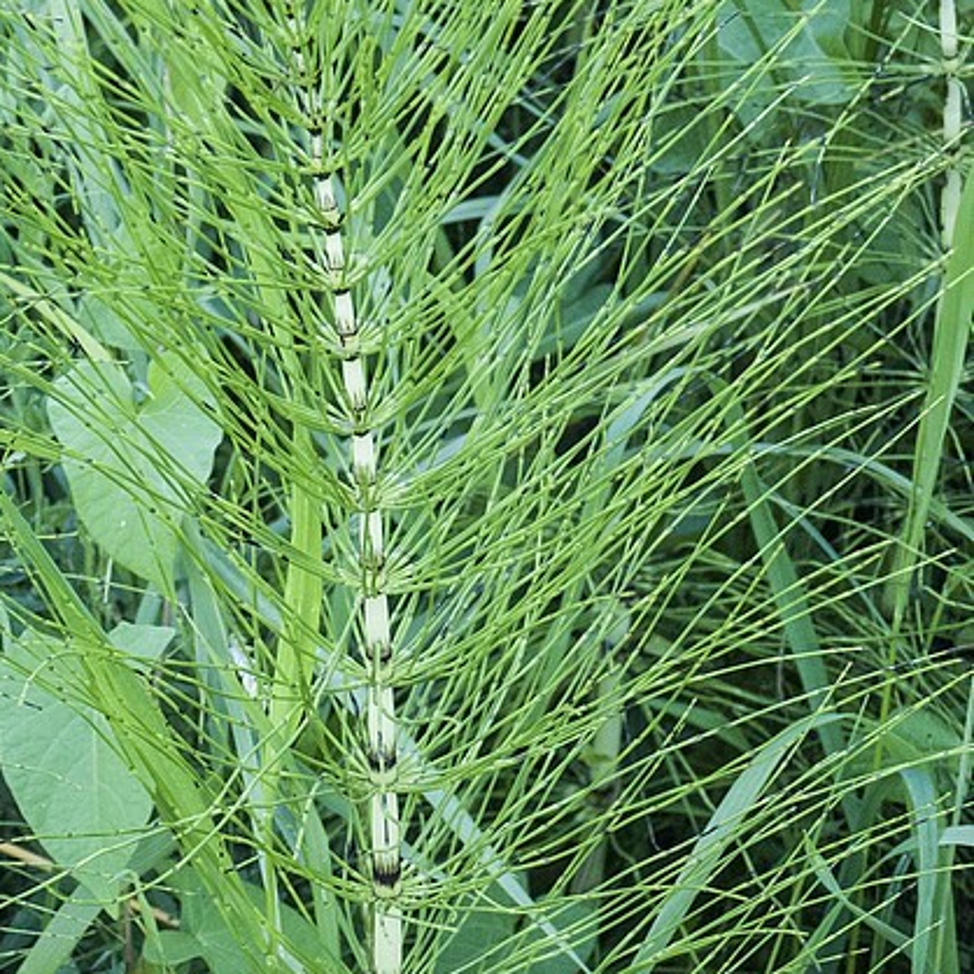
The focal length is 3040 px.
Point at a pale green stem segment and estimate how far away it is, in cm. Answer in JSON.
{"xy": [376, 756], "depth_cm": 103.9}
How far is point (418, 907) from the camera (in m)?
1.033
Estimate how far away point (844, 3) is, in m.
1.387
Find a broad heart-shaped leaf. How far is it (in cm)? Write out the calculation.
Location: (66, 763)
Opposite edges: (17, 639), (113, 895)
Size in the image = √((113 − 17)² + (895 − 639)²) = 273 px
Real size ≈ 9.7 cm
Distance = focal length × real size / size in the image = 3040 × 9.7 / 273 = 108.0 cm
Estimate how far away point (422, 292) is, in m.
1.019
